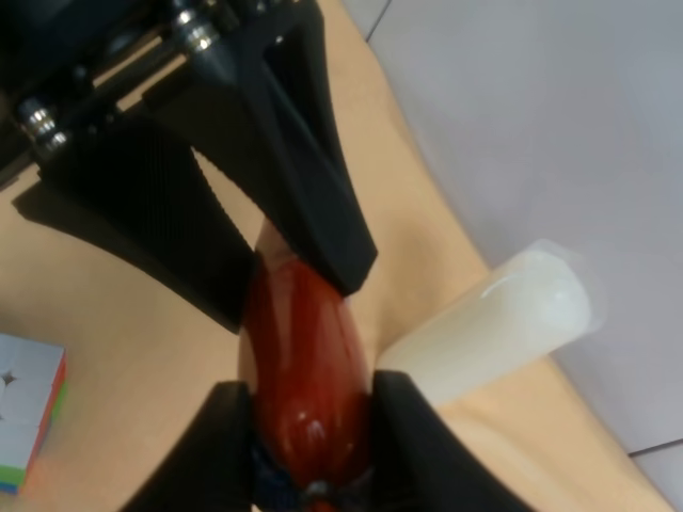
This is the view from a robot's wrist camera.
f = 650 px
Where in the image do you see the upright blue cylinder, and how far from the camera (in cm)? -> I can't tell, because I don't see any upright blue cylinder.
Point to the cube, then give the depth in cm. -> column 26, row 411, 26 centimeters
